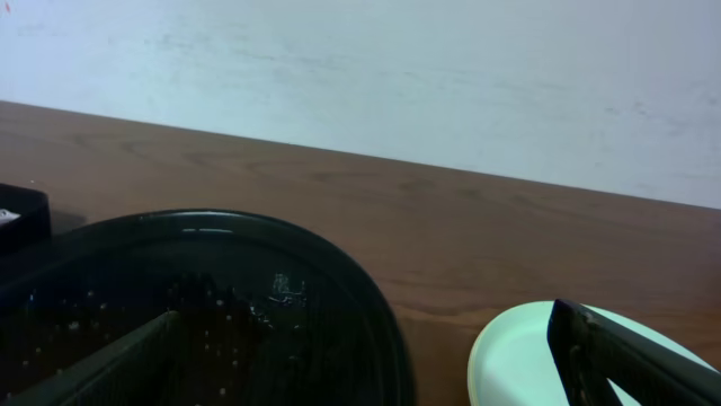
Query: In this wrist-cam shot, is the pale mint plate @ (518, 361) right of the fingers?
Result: yes
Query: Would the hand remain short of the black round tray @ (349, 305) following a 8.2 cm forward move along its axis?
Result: yes
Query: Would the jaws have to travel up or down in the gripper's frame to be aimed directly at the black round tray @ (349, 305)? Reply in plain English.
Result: In the gripper's frame, the vertical direction toward the black round tray @ (349, 305) is down.
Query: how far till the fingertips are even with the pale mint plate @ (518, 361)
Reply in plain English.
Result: Looking down the gripper's axis, the fingertips are behind the pale mint plate @ (518, 361) by 13.8 cm.
